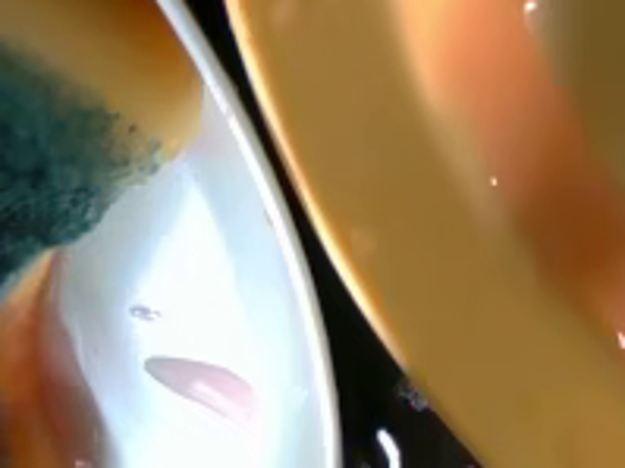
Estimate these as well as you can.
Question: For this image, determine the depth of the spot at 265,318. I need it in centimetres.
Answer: The range from the camera to the spot at 265,318 is 11.4cm.

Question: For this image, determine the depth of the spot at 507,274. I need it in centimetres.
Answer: The range from the camera to the spot at 507,274 is 10.1cm.

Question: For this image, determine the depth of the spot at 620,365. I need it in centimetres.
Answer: The range from the camera to the spot at 620,365 is 10.3cm.

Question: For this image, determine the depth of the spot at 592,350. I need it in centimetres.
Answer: The range from the camera to the spot at 592,350 is 10.3cm.

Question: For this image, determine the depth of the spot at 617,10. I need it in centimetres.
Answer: The range from the camera to the spot at 617,10 is 9.3cm.

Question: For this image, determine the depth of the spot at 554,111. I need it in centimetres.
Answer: The range from the camera to the spot at 554,111 is 9.8cm.

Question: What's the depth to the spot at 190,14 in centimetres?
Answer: From where the picture was taken, the spot at 190,14 is about 10.4cm away.

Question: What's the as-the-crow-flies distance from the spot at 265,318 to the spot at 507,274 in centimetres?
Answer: The real-world distance between the spot at 265,318 and the spot at 507,274 is approximately 2.9cm.

